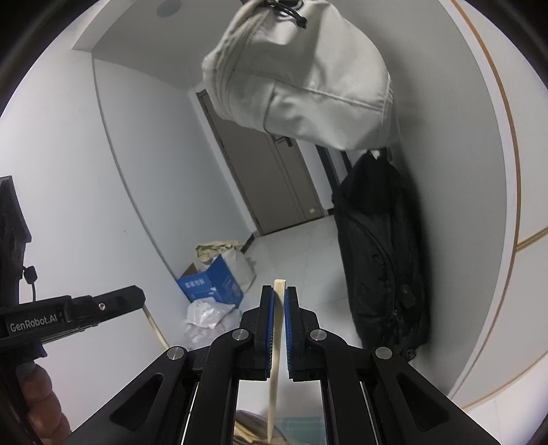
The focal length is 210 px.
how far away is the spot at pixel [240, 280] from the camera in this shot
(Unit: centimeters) About 155.7 centimeters.
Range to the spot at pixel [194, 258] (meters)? About 1.556 meters.
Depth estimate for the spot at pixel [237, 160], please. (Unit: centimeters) About 231.9 centimeters.
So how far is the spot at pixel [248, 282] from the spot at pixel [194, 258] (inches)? About 18.4 inches.
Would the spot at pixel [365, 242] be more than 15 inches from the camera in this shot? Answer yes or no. No.
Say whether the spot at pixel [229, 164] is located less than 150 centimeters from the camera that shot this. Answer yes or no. No.
